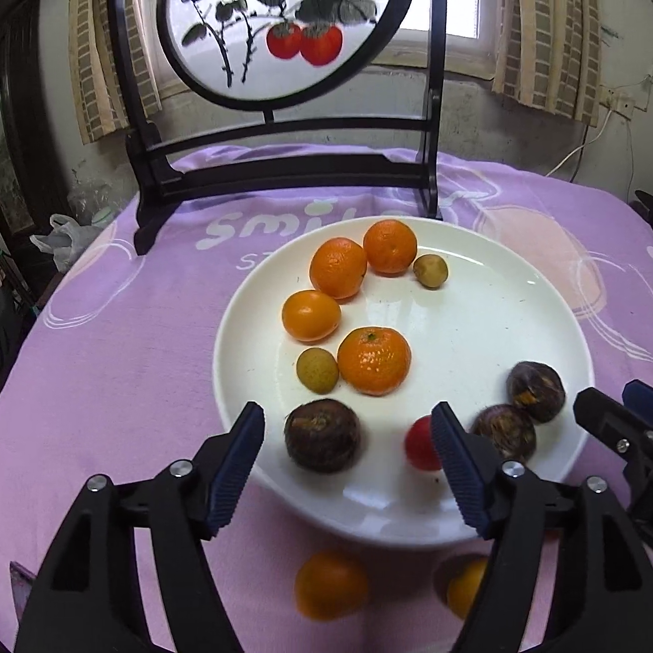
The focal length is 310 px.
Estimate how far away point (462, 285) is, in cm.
24.6
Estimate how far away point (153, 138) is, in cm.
27.9
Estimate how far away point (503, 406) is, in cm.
15.7
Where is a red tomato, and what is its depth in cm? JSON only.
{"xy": [419, 445], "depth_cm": 14.3}
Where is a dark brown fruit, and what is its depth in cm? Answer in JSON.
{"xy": [322, 435], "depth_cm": 14.9}
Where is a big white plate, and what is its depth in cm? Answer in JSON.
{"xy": [502, 302], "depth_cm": 23.4}
